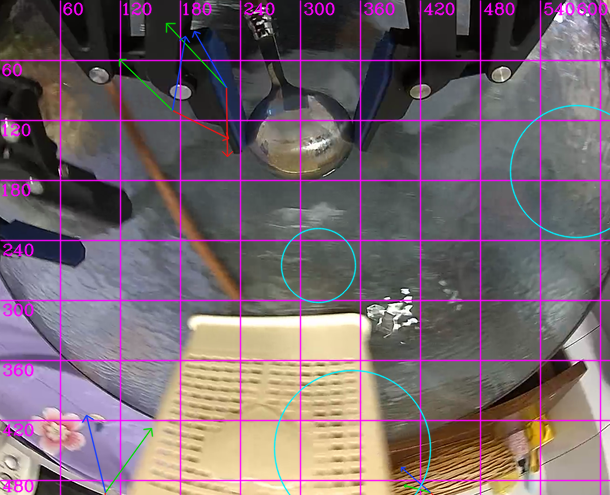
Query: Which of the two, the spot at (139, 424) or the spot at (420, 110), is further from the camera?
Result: The spot at (139, 424).
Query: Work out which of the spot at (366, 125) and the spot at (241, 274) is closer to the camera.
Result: The spot at (366, 125).
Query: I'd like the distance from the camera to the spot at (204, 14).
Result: 0.091 meters.
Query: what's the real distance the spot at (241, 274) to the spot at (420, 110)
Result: 0.142 meters.
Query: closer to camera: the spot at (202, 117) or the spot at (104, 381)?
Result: The spot at (202, 117).
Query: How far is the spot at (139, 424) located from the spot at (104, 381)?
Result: 0.275 meters.
